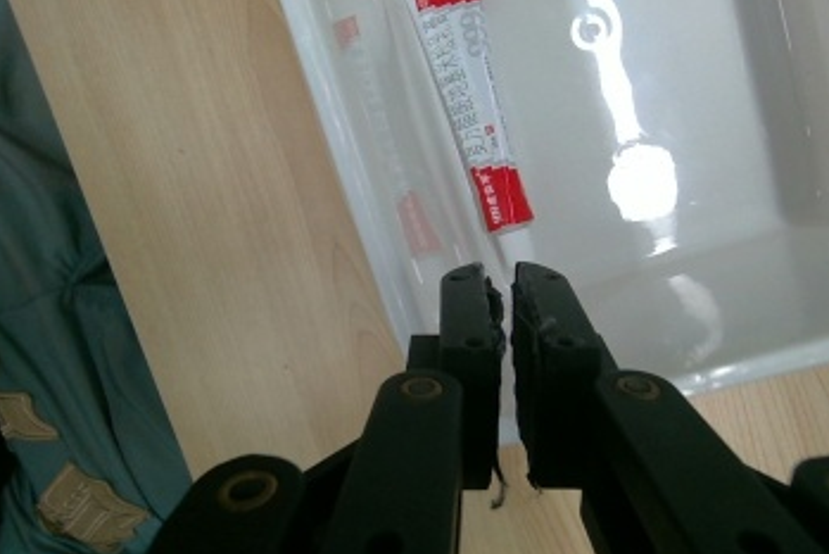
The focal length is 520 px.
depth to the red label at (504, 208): 9.1 in.
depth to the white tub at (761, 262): 9.2 in.
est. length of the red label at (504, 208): 1.1 in.
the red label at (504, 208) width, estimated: 0.7 in.
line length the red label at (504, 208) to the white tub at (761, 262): 4.7 in.
